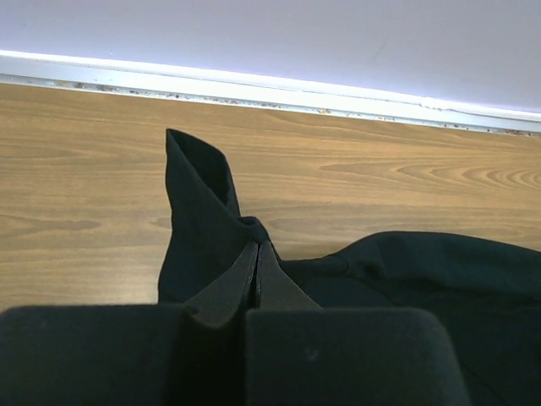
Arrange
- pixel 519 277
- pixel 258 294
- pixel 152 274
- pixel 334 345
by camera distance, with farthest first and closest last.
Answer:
pixel 519 277
pixel 152 274
pixel 258 294
pixel 334 345

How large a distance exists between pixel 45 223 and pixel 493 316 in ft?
1.596

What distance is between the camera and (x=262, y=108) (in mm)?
393

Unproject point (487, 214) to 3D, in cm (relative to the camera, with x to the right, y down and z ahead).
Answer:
(26.9, 0.8, 41.1)

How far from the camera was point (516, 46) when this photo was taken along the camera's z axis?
1.142 feet

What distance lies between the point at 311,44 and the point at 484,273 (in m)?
0.318

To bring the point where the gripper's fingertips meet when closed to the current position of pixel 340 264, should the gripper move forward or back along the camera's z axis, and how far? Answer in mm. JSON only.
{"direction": "forward", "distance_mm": 205}

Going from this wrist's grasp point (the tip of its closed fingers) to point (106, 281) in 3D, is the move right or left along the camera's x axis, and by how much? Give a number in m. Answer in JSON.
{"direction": "left", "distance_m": 0.156}

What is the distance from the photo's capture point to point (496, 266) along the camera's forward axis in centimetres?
37.1

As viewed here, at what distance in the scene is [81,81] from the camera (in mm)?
370

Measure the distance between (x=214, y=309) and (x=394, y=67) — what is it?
397 mm

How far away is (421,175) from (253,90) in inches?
9.14

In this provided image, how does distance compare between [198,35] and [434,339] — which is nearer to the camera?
[434,339]

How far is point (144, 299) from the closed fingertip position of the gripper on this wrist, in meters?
0.223

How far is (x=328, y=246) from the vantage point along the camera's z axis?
1.204ft

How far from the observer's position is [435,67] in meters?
0.383

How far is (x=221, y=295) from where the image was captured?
0.085 m

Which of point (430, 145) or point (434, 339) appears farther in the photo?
point (430, 145)

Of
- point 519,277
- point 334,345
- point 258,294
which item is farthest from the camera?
point 519,277

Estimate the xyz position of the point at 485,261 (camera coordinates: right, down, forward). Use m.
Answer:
(0.240, 0.061, 0.369)

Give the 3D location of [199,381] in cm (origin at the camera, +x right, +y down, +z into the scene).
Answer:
(-1.1, 2.5, 4.7)

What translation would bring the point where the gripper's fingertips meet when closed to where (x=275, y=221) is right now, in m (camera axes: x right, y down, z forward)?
(0.008, -0.002, 0.214)

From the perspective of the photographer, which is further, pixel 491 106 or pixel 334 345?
pixel 491 106

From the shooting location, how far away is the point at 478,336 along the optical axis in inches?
14.06

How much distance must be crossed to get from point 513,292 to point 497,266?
0.116 feet

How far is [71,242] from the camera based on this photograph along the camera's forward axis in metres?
0.324

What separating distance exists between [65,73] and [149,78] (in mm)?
91
